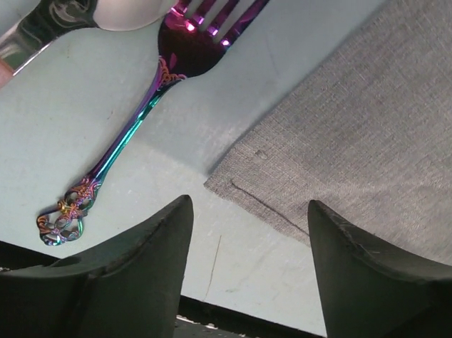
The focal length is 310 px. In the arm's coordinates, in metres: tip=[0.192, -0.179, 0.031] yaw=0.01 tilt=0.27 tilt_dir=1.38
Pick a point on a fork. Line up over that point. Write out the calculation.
Fork: pixel (120, 135)
Going straight down, the gripper lands at: (244, 177)
Gap right in the image ≈ -0.061 m
Gap up in the image ≈ 0.030 m
Image right, in the arm's axes = (cos(yaw), sin(yaw)) = (cos(0.01), sin(0.01)) = (1.000, 0.010)
Image up, in the arm's axes = (-sin(yaw), cos(yaw)) = (-0.010, 1.000)
Move = gap right * image right + gap up * image up = -0.061 * (1.000, 0.010) + 0.030 * (-0.010, 1.000) = (-0.061, 0.029) m
Goal = tip + move = (0.192, -0.179) + (-0.061, 0.029) = (0.131, -0.150) m
Distance to move = sqrt((-0.061)^2 + 0.029^2) = 0.068 m
Lined up already (within 0.02 m)? 0.068 >= 0.02, so no
